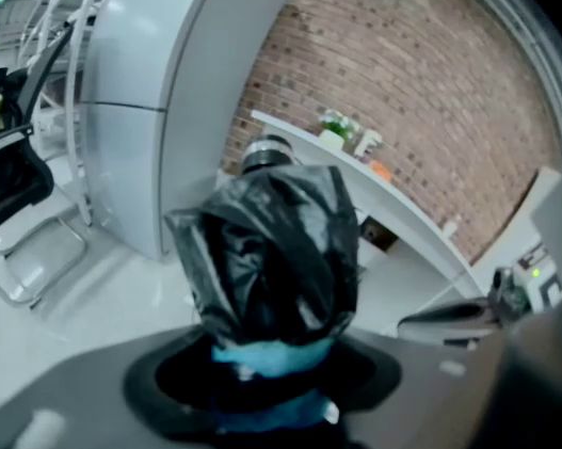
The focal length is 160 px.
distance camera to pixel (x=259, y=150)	11.6 cm
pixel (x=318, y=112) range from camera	73.9 cm
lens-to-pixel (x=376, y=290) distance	83.1 cm
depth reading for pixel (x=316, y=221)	7.8 cm
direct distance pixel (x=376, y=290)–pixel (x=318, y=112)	101.2 cm
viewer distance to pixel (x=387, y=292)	76.1 cm
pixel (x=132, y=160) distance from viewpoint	38.4 cm
